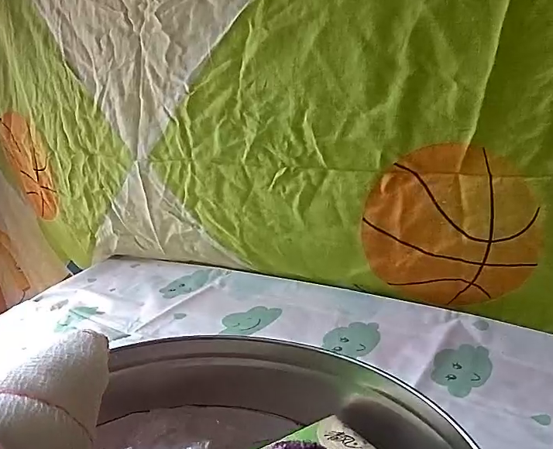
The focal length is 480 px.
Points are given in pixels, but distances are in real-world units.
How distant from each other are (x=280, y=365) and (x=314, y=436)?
0.151 feet

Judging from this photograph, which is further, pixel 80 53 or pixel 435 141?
pixel 80 53

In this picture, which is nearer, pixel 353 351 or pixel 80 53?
pixel 353 351

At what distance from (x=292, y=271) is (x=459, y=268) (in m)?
0.162

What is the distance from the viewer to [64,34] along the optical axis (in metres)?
0.495

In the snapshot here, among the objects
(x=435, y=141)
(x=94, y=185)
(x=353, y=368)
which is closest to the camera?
(x=353, y=368)

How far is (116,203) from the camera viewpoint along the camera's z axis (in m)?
0.543

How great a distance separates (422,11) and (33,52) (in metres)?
0.469

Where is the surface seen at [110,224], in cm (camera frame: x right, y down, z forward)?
(-20.3, -0.8, 56.6)

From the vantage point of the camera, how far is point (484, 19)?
282mm

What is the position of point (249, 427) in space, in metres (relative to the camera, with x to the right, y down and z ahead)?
(-0.016, 0.114, 0.251)

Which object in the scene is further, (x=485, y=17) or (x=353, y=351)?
(x=353, y=351)

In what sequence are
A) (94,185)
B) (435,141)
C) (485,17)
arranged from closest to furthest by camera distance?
1. (485,17)
2. (435,141)
3. (94,185)

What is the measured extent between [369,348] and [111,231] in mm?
367

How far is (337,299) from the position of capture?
42.2 centimetres

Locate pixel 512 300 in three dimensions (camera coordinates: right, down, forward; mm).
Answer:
(190, 53, 349)

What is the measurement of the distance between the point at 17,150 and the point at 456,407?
638 mm

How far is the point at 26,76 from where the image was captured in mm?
549

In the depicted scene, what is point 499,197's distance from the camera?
318 millimetres

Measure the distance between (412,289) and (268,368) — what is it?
0.616ft

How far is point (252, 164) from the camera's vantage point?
0.424 metres

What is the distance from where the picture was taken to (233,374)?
0.844ft

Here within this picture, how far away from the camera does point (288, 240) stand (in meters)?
0.438
